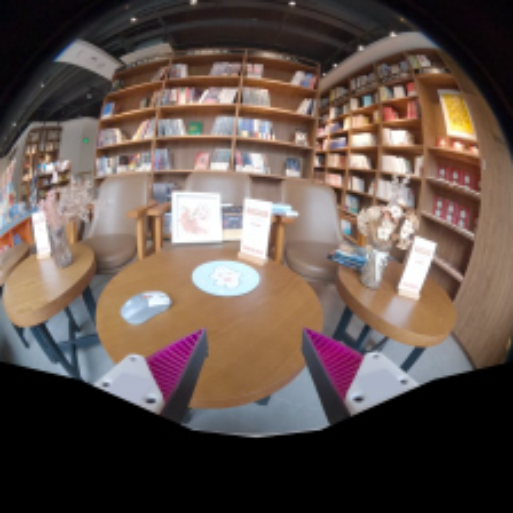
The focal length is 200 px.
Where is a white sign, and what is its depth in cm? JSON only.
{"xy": [198, 218], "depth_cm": 106.4}
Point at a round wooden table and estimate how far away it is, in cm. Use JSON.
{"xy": [241, 340], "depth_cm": 36.6}
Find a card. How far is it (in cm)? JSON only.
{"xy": [255, 232], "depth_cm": 67.1}
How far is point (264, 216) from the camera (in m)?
0.63
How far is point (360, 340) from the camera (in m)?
0.57
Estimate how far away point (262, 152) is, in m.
2.11
